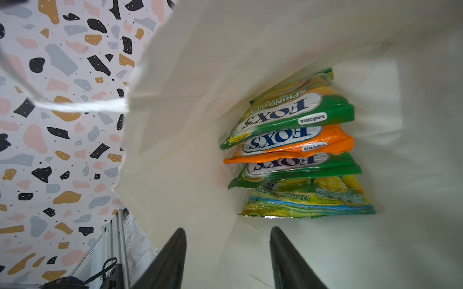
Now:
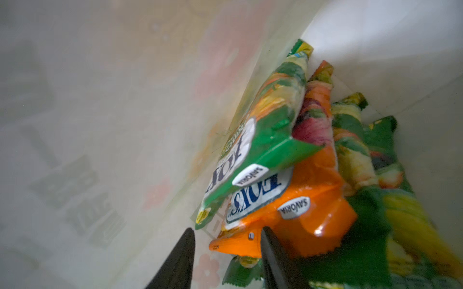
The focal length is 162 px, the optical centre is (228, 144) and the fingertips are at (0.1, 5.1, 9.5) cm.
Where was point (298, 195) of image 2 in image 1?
[324, 140]
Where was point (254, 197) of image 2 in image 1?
[282, 139]
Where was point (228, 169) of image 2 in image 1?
[285, 113]
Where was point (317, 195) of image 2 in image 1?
[338, 141]
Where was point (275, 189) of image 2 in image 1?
[304, 136]
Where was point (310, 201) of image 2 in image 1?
[328, 145]
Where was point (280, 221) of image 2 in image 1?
[299, 153]
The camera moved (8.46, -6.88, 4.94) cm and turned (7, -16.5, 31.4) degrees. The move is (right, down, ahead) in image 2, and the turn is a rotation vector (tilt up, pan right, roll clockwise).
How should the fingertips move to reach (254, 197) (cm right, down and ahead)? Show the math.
Match in image 1: (282, 139)
Lens distortion: small
Corrected for the turn = (282, 139) rotated by (-7, 16.5, -31.4) degrees = (331, 114)
Parallax in y = 114 − 197 = -83 px
Pixels from centre = 114 − 144 = -30 px
Depth = (focal length × move down − pixels from centre × move ahead) / parallax = (162 × (-6.88) − (-30) × 4.94) / (-83) = (-1114.56 − (-148.2)) / (-83) = -966.36 / (-83) = 11.6 cm
Right of the camera ≈ 1.9 cm
Down from the camera ≈ 3.6 cm
Offset = (right, down, depth) − fingertips = (1.9, 3.6, 11.6) − (0.1, 5.1, 9.5) = (1.8, -1.5, 2.1) cm
Between the fingers? no
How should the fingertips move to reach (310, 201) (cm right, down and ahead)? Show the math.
Match in image 1: (328, 145)
Lens distortion: small
Corrected for the turn = (328, 145) rotated by (-7, 16.5, -31.4) degrees = (390, 87)
Parallax in y = 87 − 201 = -114 px
Pixels from centre = 87 − 144 = -57 px
Depth = (focal length × move down − pixels from centre × move ahead) / parallax = (162 × (-6.88) − (-57) × 4.94) / (-114) = (-1114.56 − (-281.58)) / (-114) = -832.98 / (-114) = 7.3 cm
Right of the camera ≈ 3.7 cm
Down from the camera ≈ 2.4 cm
Offset = (right, down, depth) − fingertips = (3.7, 2.4, 7.3) − (0.1, 5.1, 9.5) = (3.6, -2.7, -2.2) cm
Between the fingers? no
